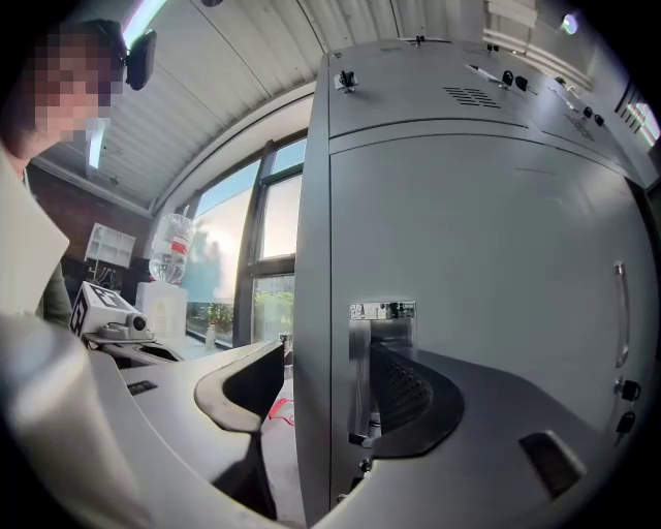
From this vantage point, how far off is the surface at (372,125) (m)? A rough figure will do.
0.12 metres
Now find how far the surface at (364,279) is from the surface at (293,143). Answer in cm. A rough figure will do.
196 centimetres
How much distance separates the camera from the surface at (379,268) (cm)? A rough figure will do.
10 centimetres
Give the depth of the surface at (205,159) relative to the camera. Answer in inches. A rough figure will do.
63 inches
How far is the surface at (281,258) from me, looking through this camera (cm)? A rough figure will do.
103 centimetres
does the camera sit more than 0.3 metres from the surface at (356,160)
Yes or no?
no
